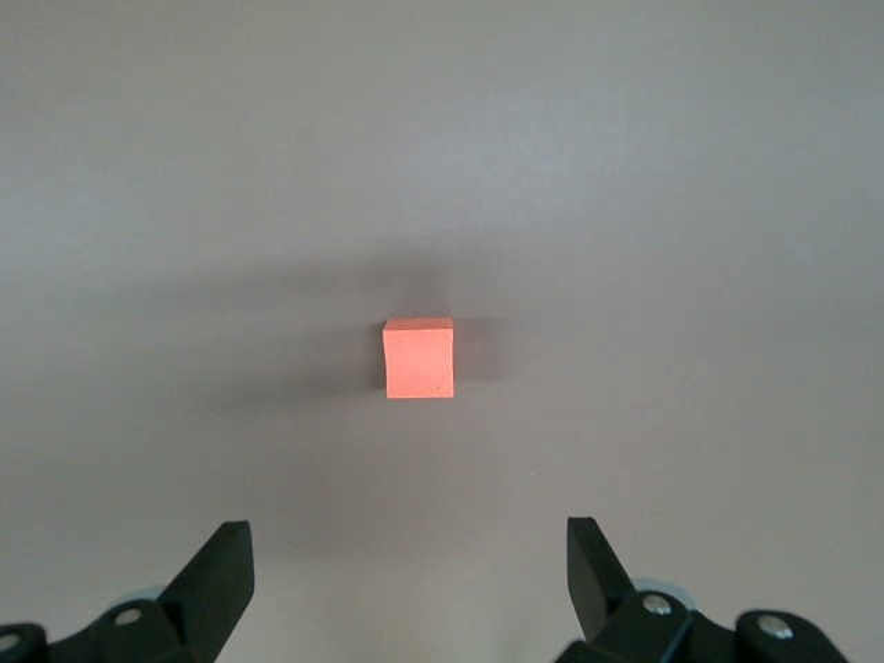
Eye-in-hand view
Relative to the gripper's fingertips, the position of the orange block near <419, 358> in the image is higher.
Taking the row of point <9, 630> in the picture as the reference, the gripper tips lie above it.
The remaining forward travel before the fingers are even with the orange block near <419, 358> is 30.9 cm.
